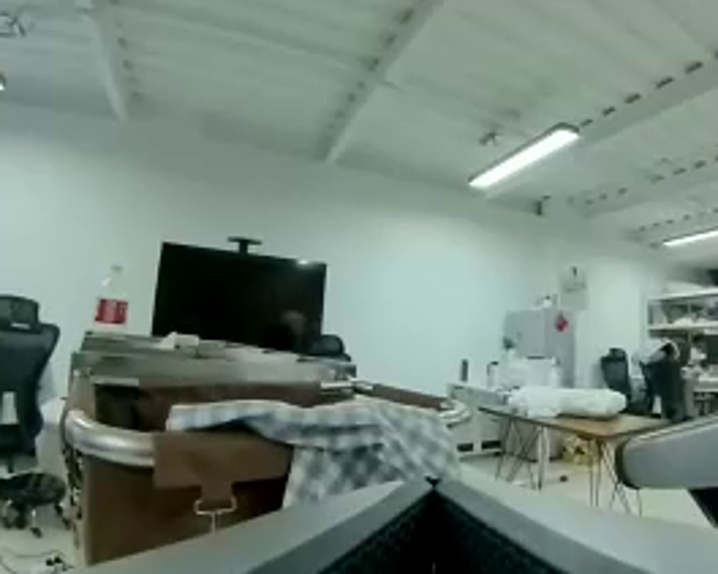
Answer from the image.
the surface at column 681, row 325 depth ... 4.66 meters
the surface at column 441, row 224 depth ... 4.19 meters
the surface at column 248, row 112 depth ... 3.48 meters
